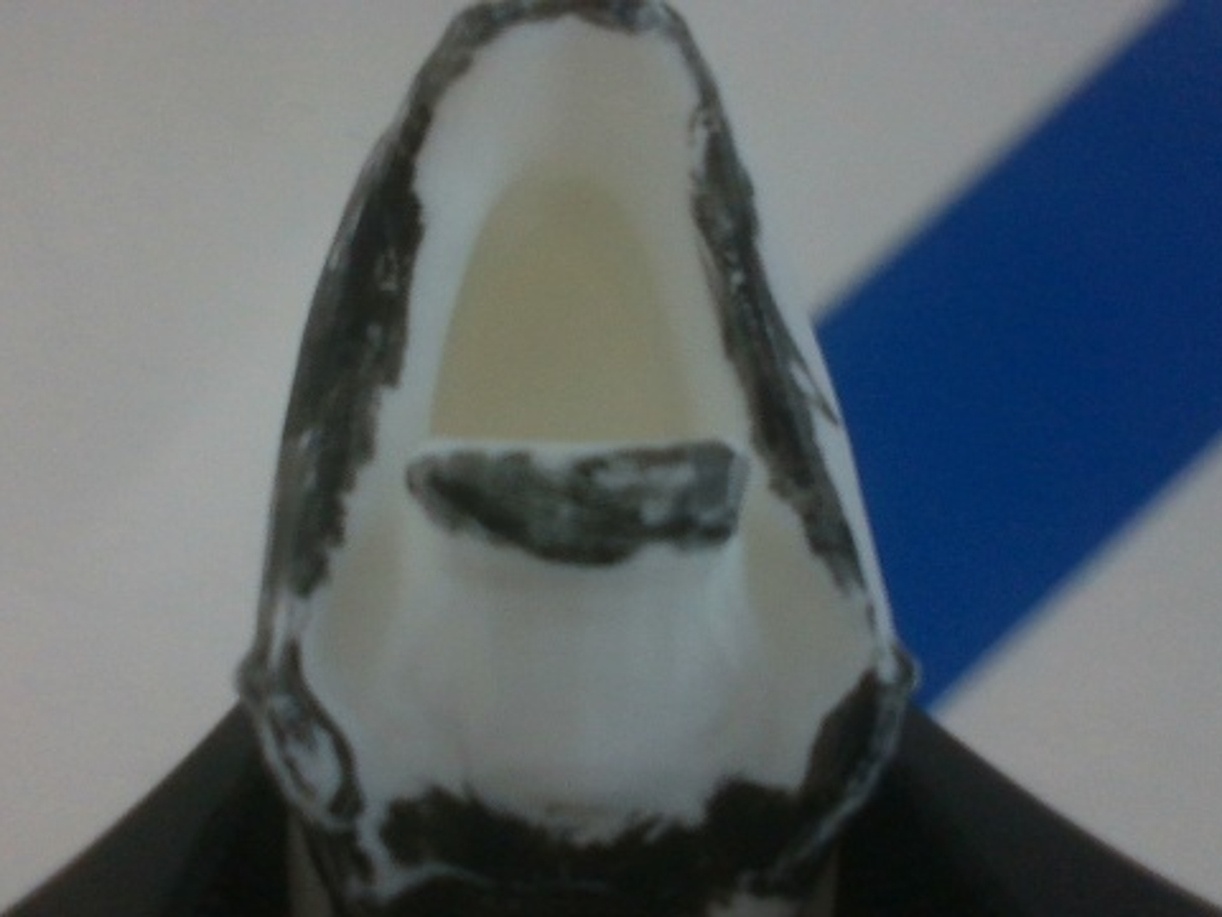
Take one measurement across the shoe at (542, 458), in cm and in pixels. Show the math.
True size ≈ 15.5 cm
Edge pixels: (278, 458), (851, 458)
Size in pixels = 851 - 278 = 573 px
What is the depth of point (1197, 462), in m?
0.30
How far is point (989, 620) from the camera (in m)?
0.30
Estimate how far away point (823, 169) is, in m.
0.32
